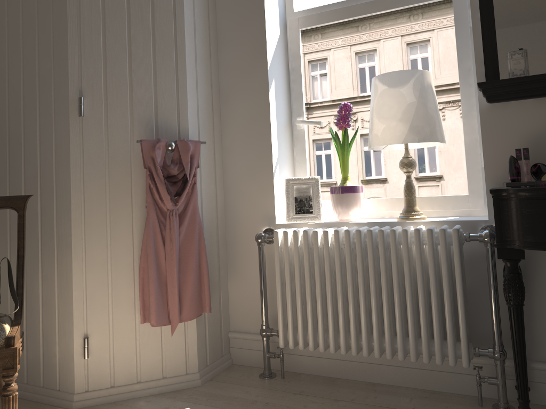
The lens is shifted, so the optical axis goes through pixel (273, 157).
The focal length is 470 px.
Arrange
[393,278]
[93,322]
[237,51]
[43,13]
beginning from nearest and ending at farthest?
[393,278] < [93,322] < [43,13] < [237,51]

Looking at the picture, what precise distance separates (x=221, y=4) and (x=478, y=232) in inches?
66.3

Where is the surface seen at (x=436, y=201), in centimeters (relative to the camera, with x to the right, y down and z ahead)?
(77, 21, 221)

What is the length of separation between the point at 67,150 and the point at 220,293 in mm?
996

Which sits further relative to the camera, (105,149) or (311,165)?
(311,165)

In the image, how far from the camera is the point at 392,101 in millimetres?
2020

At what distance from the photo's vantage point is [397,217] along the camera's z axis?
6.95ft

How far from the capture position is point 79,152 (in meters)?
2.05

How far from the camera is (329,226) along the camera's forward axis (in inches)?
85.9

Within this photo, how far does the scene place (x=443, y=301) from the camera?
6.39ft

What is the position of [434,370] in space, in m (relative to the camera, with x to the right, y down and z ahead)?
(0.67, 0.88, 1.94)

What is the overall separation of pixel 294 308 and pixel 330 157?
787 mm

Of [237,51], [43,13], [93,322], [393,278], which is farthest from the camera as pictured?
[237,51]

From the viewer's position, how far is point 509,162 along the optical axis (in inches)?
69.1

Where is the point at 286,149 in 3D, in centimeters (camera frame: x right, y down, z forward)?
(7, -4, 248)

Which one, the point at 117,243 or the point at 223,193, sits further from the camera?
the point at 223,193

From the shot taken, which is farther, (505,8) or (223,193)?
(223,193)

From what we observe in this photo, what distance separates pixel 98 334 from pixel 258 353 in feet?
2.50

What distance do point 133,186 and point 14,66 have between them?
32.4 inches

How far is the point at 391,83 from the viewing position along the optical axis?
2.04 meters

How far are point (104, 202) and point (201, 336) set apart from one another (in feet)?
2.48

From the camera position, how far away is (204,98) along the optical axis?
2.35m

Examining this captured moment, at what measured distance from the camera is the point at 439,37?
88.4 inches
